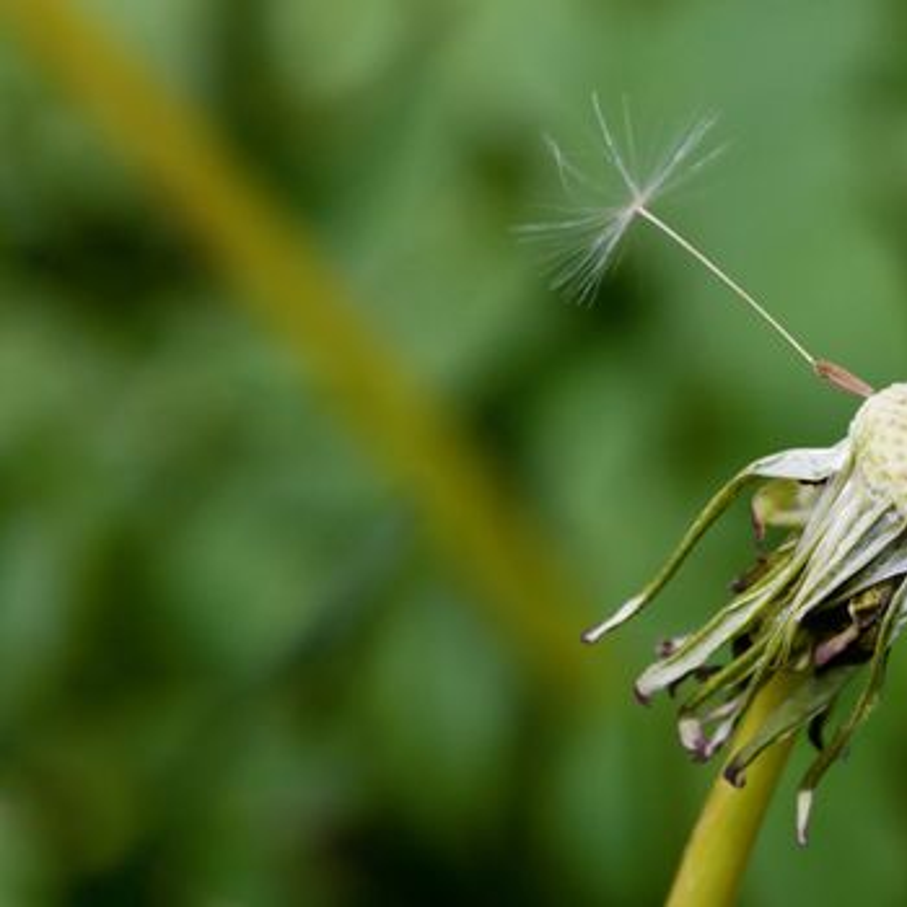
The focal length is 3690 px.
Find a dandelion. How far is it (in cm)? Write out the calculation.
Position in the image: (807, 527)
Edge pixels: (698, 123), (807, 838)
Size in the image = sqrt((807 - 698)^2 + (838 - 123)^2) = 723 px
Physical size ≈ 2.8 cm
Distance from the camera = focal length * physical size / size in the image = 3690 * 2.8 / 723 = 14.3 cm
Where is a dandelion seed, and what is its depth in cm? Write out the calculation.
Position in the image: (631, 206)
Edge pixels: (548, 143), (872, 392)
Size in the image = sqrt((872 - 548)^2 + (392 - 143)^2) = 409 px
Physical size ≈ 2.0 cm
Distance from the camera = focal length * physical size / size in the image = 3690 * 2.0 / 409 = 18.0 cm
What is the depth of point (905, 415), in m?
0.140
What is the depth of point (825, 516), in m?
0.141
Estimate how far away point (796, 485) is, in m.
0.147
